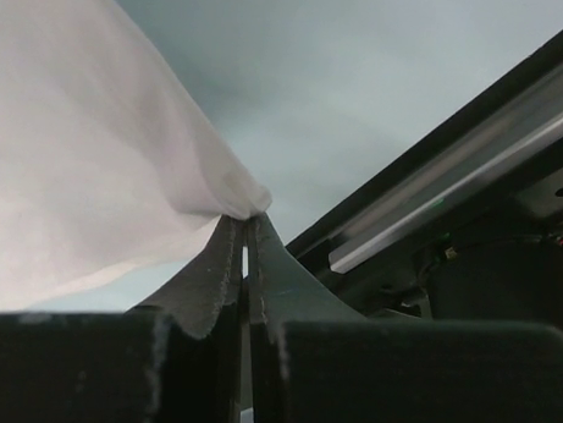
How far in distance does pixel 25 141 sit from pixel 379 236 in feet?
0.537

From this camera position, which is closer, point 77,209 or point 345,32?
point 345,32

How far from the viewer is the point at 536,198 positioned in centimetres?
19.8

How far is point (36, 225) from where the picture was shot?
0.224 meters

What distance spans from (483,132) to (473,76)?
29 mm

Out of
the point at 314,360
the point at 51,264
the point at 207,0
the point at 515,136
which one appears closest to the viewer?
the point at 314,360

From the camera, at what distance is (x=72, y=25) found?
147 mm

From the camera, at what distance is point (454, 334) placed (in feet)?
0.119

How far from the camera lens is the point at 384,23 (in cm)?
15.2

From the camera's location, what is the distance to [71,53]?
155 mm

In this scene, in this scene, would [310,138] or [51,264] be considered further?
[51,264]

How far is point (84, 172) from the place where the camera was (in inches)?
7.76

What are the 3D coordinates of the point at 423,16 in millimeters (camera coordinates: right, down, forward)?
(45, -62, 151)

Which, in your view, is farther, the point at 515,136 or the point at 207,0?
the point at 515,136

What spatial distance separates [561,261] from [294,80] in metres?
0.144

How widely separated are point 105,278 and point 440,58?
0.195m

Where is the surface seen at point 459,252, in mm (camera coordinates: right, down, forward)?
(82, 19, 223)

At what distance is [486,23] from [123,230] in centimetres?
17.3

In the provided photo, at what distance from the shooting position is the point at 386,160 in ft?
0.642

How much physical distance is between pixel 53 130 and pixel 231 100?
2.96 inches

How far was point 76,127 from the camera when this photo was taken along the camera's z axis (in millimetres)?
180

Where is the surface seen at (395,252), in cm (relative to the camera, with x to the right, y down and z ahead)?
(5.5, 2.1, 23.8)

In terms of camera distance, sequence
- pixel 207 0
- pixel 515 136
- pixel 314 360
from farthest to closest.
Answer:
pixel 515 136
pixel 207 0
pixel 314 360
